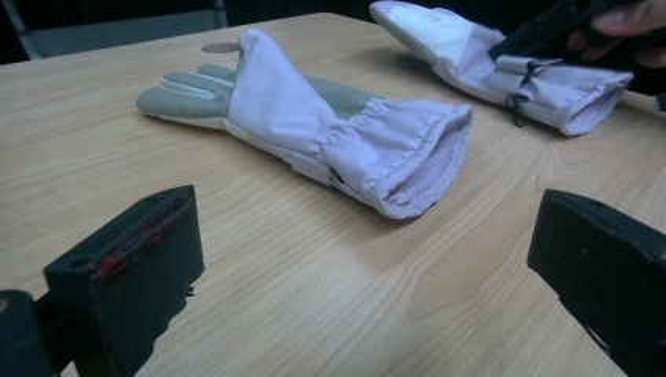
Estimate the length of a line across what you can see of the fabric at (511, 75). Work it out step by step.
True span ≈ 21.1 cm
Endpoints: (391, 34), (611, 109)
Span in pixels = sqrt((611 - 391)^2 + (109 - 34)^2) = 232 px
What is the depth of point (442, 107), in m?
0.195
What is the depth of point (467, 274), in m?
0.158
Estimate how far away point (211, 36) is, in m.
0.466
